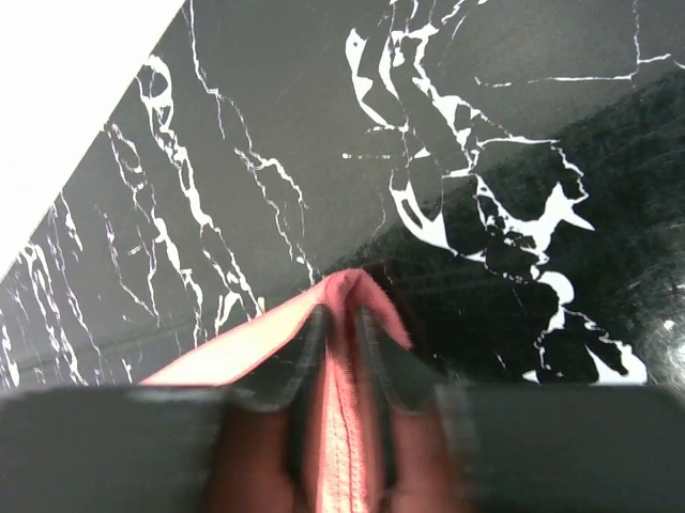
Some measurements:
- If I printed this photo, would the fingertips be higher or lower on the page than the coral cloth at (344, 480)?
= higher
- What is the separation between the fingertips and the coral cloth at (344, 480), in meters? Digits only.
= 0.059
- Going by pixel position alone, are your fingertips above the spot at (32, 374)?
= yes
